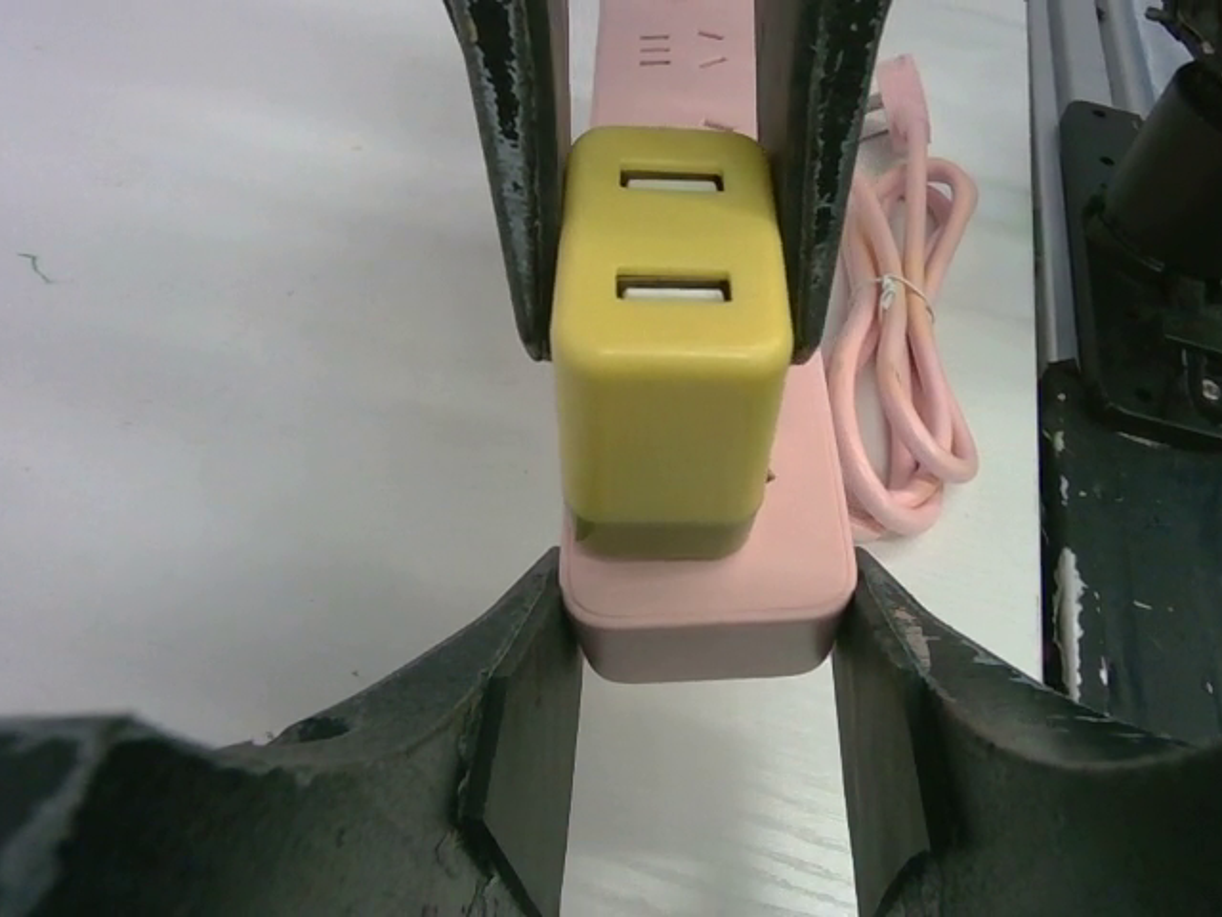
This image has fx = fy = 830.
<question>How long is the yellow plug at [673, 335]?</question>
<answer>5.6cm</answer>
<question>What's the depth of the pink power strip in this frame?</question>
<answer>11.6cm</answer>
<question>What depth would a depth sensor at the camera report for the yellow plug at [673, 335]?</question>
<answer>8.6cm</answer>
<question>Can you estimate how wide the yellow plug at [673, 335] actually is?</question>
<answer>2.5cm</answer>
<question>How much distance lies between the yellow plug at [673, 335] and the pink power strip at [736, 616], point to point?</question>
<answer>4.7cm</answer>
